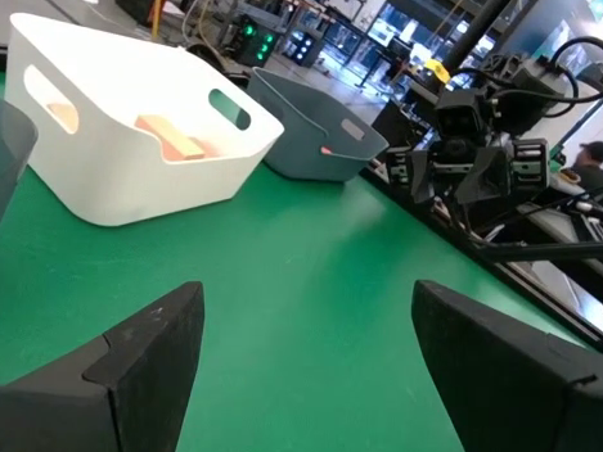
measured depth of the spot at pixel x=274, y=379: 25.1 cm.
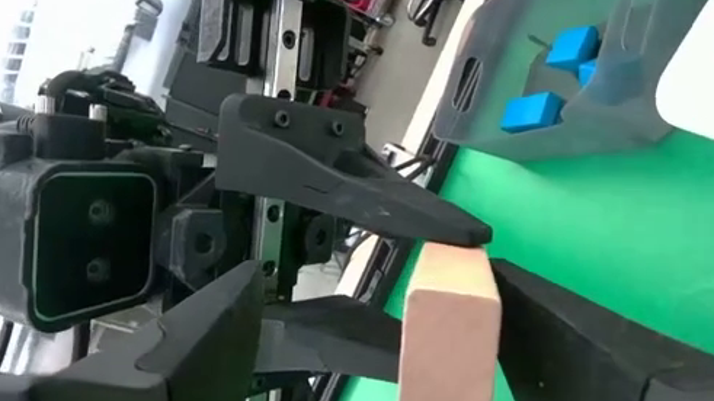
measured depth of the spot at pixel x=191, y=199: 17.5 cm.
